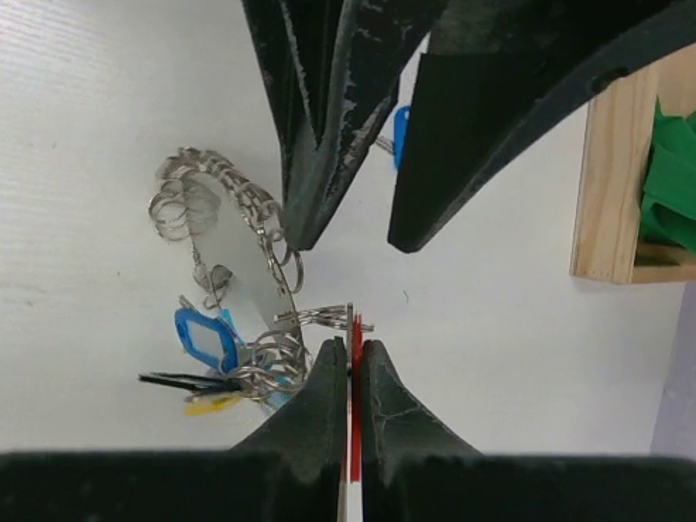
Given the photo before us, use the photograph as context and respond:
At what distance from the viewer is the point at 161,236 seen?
0.317 meters

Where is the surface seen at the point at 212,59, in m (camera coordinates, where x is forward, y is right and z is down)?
(0.319, -0.077, -0.114)

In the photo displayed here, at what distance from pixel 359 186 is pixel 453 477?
35.1 centimetres

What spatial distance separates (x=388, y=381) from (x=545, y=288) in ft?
1.360

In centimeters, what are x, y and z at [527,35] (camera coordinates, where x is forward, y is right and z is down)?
(13.0, 4.2, -5.3)

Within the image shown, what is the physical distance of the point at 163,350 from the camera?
32.5 cm

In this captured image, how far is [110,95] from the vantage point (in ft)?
0.968

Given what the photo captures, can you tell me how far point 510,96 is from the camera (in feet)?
0.441

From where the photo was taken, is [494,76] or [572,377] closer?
[494,76]

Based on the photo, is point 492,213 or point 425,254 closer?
point 425,254

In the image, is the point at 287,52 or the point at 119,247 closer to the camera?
the point at 287,52

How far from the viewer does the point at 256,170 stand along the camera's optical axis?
0.340 m

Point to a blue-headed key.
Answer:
(206, 336)

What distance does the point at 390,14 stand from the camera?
9.7cm

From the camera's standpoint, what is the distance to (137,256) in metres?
0.311

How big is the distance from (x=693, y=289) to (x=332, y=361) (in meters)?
0.628

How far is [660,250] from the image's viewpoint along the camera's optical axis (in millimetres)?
519

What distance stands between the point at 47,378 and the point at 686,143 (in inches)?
19.54
